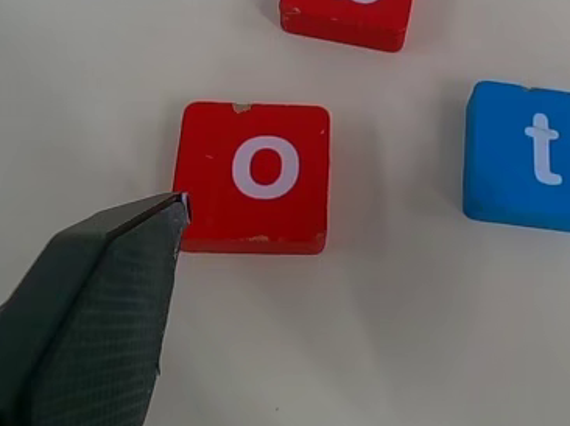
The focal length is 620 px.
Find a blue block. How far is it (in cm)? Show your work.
Location: (538, 164)
Opposite edges: (530, 226), (547, 90)
Span in pixels = √((547 - 530)² + (226 - 90)²) = 137 px
Real span ≈ 3.3 cm
Depth = focal length · real span / span in pixels = 620 · 3.3 / 137 = 14.9 cm
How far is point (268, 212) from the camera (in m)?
0.130
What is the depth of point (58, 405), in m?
0.060
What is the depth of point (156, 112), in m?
0.146
